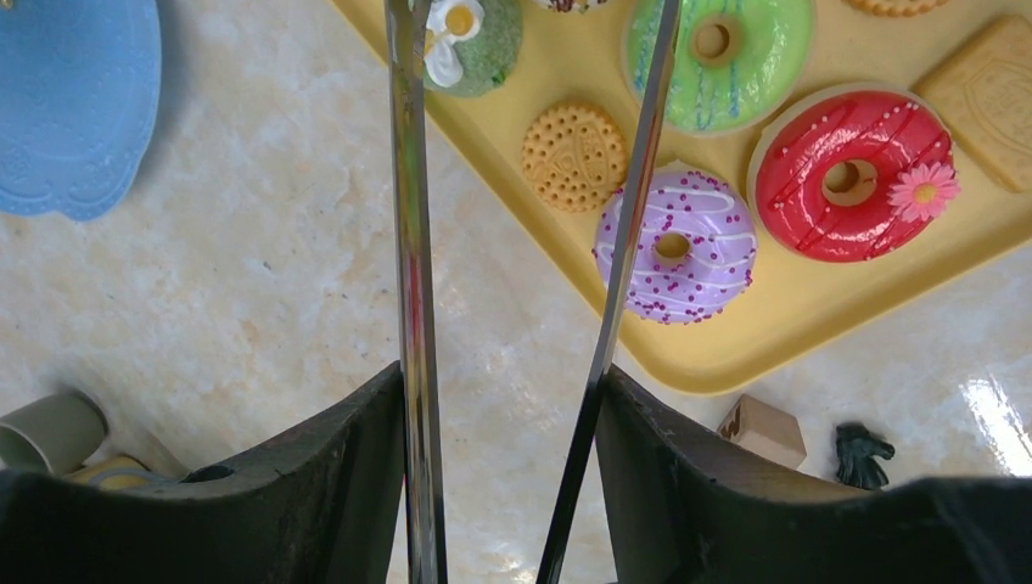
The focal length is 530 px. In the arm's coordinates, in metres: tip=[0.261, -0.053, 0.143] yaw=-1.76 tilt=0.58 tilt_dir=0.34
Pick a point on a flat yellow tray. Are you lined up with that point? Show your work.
Flat yellow tray: pixel (779, 316)
Going straight down, the gripper lands at: (585, 248)
Gap right in the image ≈ 0.093 m
Gap up in the image ≈ -0.025 m
Image right, in the arm's axes = (cos(yaw), sin(yaw)) = (cos(-1.76), sin(-1.76)) = (-0.188, -0.982)
Image up, in the arm's axes = (-sin(yaw), cos(yaw)) = (0.982, -0.188)
Move = gap right × image right + gap up × image up = 0.093 × (-0.188, -0.982) + (-0.025) × (0.982, -0.188) = (-0.042, -0.087) m
New position = tip + move = (0.261, -0.053) + (-0.042, -0.087) = (0.219, -0.140) m
Length of the move = √((-0.042)² + (-0.087)²) = 0.097 m
Lined up (within 0.02 m)? 0.097 ≥ 0.02, so no
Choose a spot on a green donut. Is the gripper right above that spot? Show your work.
Green donut: pixel (719, 55)
Going straight down, the gripper lands at: (585, 248)
Gap right in the image ≈ 0.051 m
Gap up in the image ≈ 0.086 m
Image right, in the arm's axes = (cos(yaw), sin(yaw)) = (cos(-1.76), sin(-1.76)) = (-0.188, -0.982)
Image up, in the arm's axes = (-sin(yaw), cos(yaw)) = (0.982, -0.188)
Move = gap right × image right + gap up × image up = 0.051 × (-0.188, -0.982) + 0.086 × (0.982, -0.188) = (0.075, -0.066) m
New position = tip + move = (0.261, -0.053) + (0.075, -0.066) = (0.336, -0.119) m
Length of the move = √(0.075² + (-0.066)²) = 0.100 m
Lined up (within 0.02 m)? 0.100 ≥ 0.02, so no
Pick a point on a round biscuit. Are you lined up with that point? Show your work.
Round biscuit: pixel (575, 153)
Going straight down, the gripper lands at: (585, 248)
Gap right in the image ≈ -0.005 m
Gap up in the image ≈ 0.047 m
Image right, in the arm's axes = (cos(yaw), sin(yaw)) = (cos(-1.76), sin(-1.76)) = (-0.188, -0.982)
Image up, in the arm's axes = (-sin(yaw), cos(yaw)) = (0.982, -0.188)
Move = gap right × image right + gap up × image up = -0.005 × (-0.188, -0.982) + 0.047 × (0.982, -0.188) = (0.047, -0.004) m
New position = tip + move = (0.261, -0.053) + (0.047, -0.004) = (0.308, -0.057) m
Length of the move = √(0.047² + (-0.004)²) = 0.047 m
Lined up (within 0.02 m)? 0.047 ≥ 0.02, so no
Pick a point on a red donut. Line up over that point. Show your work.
Red donut: pixel (852, 177)
Going straight down, the gripper lands at: (585, 248)
Gap right in the image ≈ 0.108 m
Gap up in the image ≈ 0.042 m
Image right, in the arm's axes = (cos(yaw), sin(yaw)) = (cos(-1.76), sin(-1.76)) = (-0.188, -0.982)
Image up, in the arm's axes = (-sin(yaw), cos(yaw)) = (0.982, -0.188)
Move = gap right × image right + gap up × image up = 0.108 × (-0.188, -0.982) + 0.042 × (0.982, -0.188) = (0.021, -0.114) m
New position = tip + move = (0.261, -0.053) + (0.021, -0.114) = (0.282, -0.167) m
Length of the move = √(0.021² + (-0.114)²) = 0.116 m
Already lined up (within 0.02 m)? 0.116 ≥ 0.02, so no
